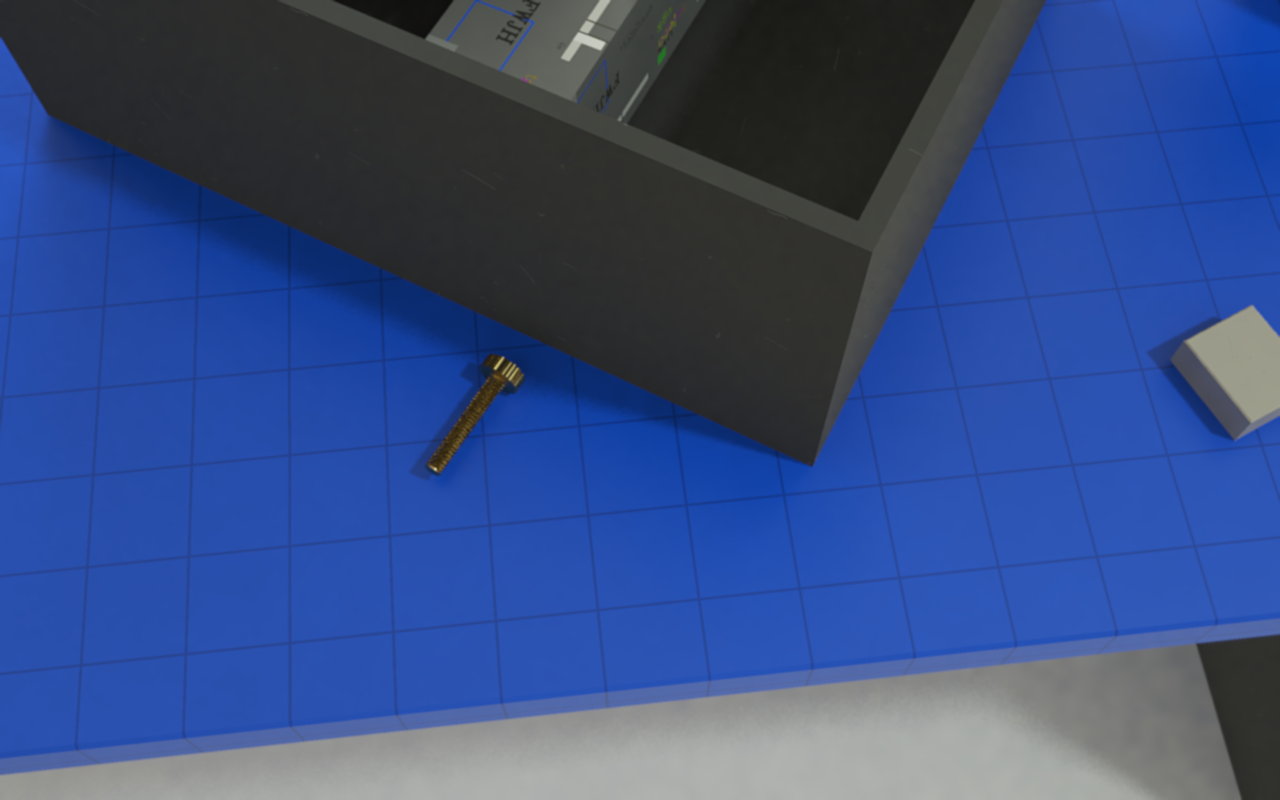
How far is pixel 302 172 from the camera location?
1.938ft

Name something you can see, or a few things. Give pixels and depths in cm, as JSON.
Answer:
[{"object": "block", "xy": [1235, 370], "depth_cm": 59.2}]

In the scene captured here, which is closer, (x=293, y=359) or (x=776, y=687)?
(x=776, y=687)

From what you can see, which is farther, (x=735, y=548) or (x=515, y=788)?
(x=515, y=788)

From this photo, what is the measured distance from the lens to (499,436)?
1.966 feet

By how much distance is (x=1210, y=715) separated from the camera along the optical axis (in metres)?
1.440

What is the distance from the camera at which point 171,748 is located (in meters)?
0.557

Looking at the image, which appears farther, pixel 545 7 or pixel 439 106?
pixel 545 7

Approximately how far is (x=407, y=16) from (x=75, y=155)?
171 millimetres

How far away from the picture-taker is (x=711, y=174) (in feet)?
1.486

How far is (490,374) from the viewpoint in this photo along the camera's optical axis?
600mm

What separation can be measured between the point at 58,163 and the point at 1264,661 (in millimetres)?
1145

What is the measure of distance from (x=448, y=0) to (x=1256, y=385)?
16.43 inches

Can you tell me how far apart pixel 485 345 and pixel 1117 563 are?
0.923ft

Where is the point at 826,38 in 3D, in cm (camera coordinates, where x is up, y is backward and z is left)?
(17.7, -69.0, -9.1)

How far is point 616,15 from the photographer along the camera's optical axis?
606 millimetres

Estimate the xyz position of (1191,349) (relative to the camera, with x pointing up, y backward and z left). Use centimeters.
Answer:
(2.1, -59.7, -23.4)

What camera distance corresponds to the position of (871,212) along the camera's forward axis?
0.447 meters
